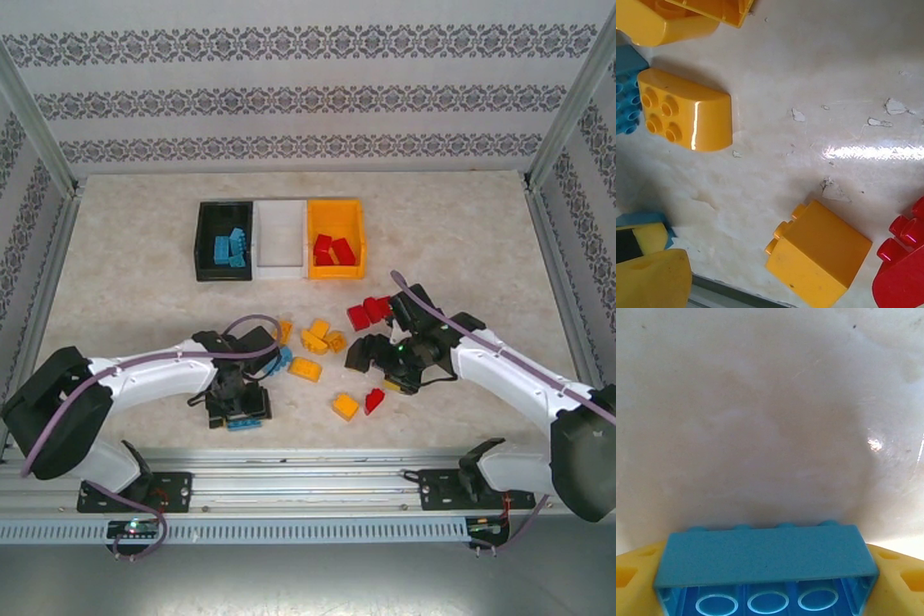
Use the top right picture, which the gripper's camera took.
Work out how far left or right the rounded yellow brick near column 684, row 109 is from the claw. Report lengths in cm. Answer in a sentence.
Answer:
To line the gripper up with the rounded yellow brick near column 684, row 109, it needs to move 6.7 cm left.
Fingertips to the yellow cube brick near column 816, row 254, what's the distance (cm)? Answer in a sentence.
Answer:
The straight-line distance between the gripper tips and the yellow cube brick near column 816, row 254 is 5.5 cm.
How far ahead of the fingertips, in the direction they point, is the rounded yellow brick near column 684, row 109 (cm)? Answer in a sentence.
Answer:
Moving straight along its axis, the tool tip reaches the level of the rounded yellow brick near column 684, row 109 after 8.7 cm.
